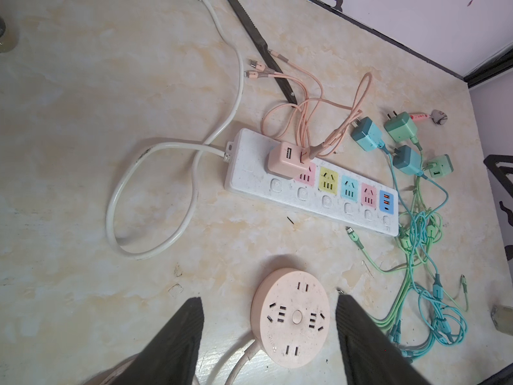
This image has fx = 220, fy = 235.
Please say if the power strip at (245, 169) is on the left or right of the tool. left
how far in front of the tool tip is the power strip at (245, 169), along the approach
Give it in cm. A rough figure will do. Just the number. 19
